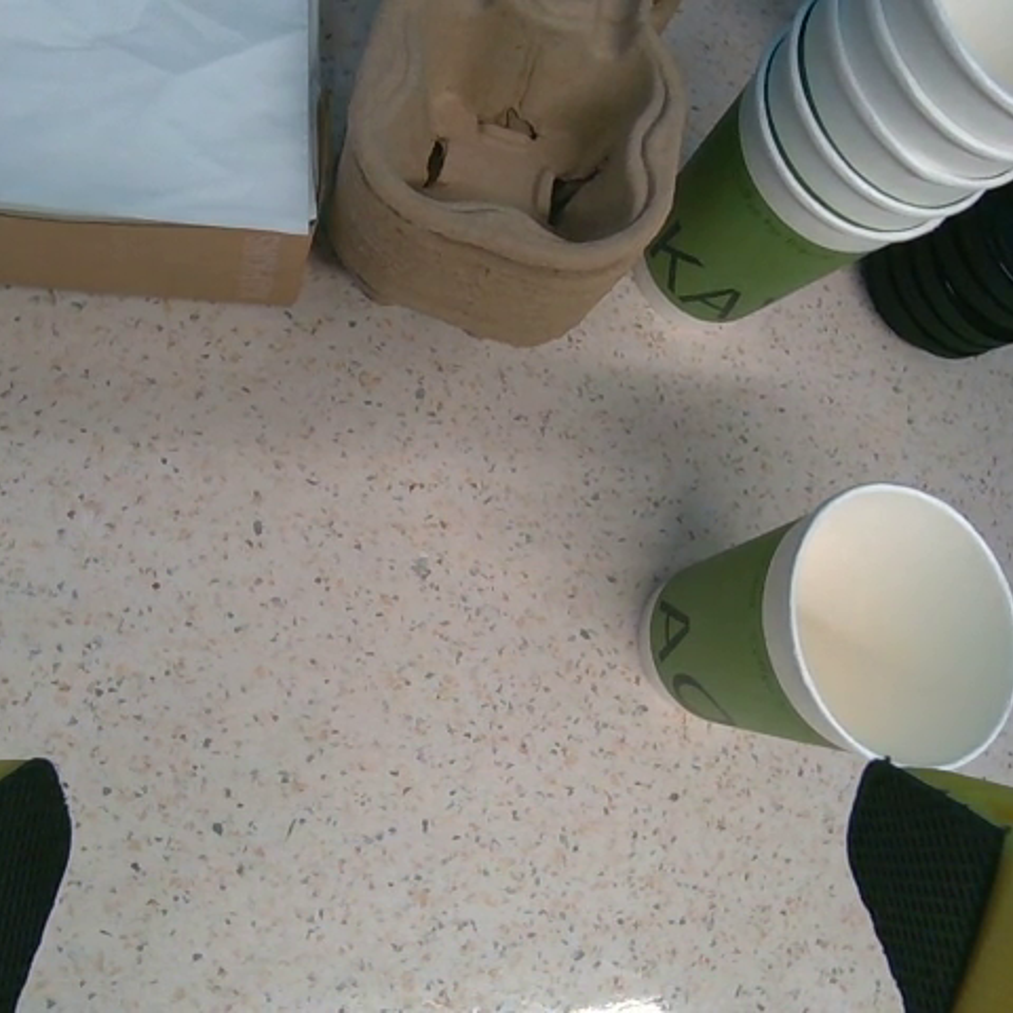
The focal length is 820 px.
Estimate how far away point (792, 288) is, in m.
0.332
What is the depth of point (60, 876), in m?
0.094
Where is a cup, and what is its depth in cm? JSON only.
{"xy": [857, 627], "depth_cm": 31.0}
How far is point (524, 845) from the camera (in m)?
0.307
